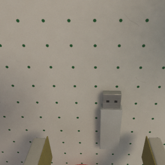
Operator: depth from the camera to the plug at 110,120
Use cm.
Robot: 11.8 centimetres.
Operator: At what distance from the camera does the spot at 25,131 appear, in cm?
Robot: 14.2 centimetres.
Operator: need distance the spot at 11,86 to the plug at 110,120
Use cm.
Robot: 7.1 centimetres.
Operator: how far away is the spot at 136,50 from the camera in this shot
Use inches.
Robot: 3.8 inches.
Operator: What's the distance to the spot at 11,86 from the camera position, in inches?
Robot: 4.7 inches.
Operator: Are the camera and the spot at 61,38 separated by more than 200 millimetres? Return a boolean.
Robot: False
